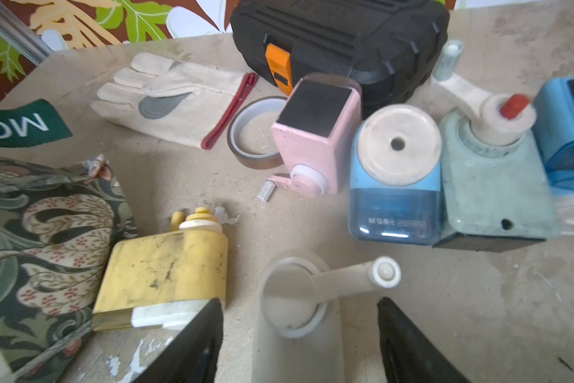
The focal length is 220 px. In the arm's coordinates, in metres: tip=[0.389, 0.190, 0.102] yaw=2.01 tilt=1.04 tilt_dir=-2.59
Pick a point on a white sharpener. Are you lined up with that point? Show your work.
White sharpener: pixel (298, 329)
Spot straight below the gripper: (304, 313)
Offset right in the image ≈ -0.004 m
Offset up in the image ≈ -0.006 m
Image right, in the arm's axes = (cos(yaw), sin(yaw)) = (cos(2.01), sin(2.01)) = (-0.425, 0.905)
Image up, in the arm's axes = (-sin(yaw), cos(yaw)) = (-0.905, -0.425)
Move = offset right × image right + offset up × image up = -0.004 × (-0.425, 0.905) + (-0.006) × (-0.905, -0.425) = (0.007, -0.001) m
Goal = tip + move = (0.389, 0.190) + (0.007, -0.001) = (0.396, 0.189) m
Length of the move = √(0.007² + (-0.001)²) = 0.007 m
Lined up (within 0.02 m)? 0.007 < 0.02, so yes
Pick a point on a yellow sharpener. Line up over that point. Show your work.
Yellow sharpener: pixel (165, 272)
Spot straight below the gripper: (304, 313)
Offset right in the image ≈ -0.105 m
Offset up in the image ≈ 0.026 m
Image right, in the arm's axes = (cos(yaw), sin(yaw)) = (cos(2.01), sin(2.01)) = (-0.425, 0.905)
Image up, in the arm's axes = (-sin(yaw), cos(yaw)) = (-0.905, -0.425)
Move = offset right × image right + offset up × image up = -0.105 × (-0.425, 0.905) + 0.026 × (-0.905, -0.425) = (0.021, -0.106) m
Goal = tip + move = (0.389, 0.190) + (0.021, -0.106) = (0.410, 0.084) m
Length of the move = √(0.021² + (-0.106)²) = 0.108 m
Already lined up (within 0.02 m)? 0.108 ≥ 0.02, so no
